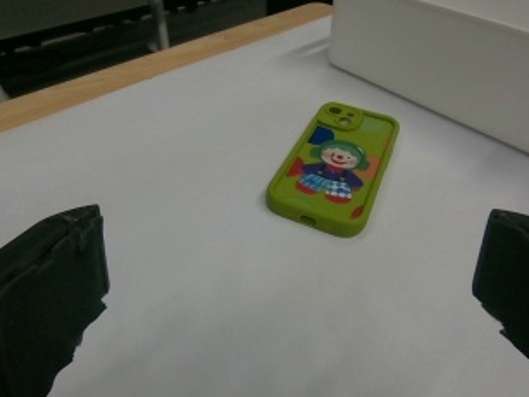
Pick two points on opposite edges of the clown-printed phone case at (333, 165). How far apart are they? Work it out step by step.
True size ≈ 7.4 cm
Opposite edges: (291, 150), (378, 182)
Apparent size = √((378 - 291)² + (182 - 150)²) = 93 px
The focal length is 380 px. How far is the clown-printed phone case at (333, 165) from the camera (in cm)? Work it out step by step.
Depth = focal length · true size / apparent size = 380 · 7.4 / 93 = 30.2 cm
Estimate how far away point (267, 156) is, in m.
0.323
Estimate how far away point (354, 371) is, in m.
0.197
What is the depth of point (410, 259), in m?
0.248
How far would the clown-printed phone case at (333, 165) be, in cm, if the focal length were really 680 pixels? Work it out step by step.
Depth = focal length · true size / apparent size = 680 · 7.4 / 93 = 54.1 cm
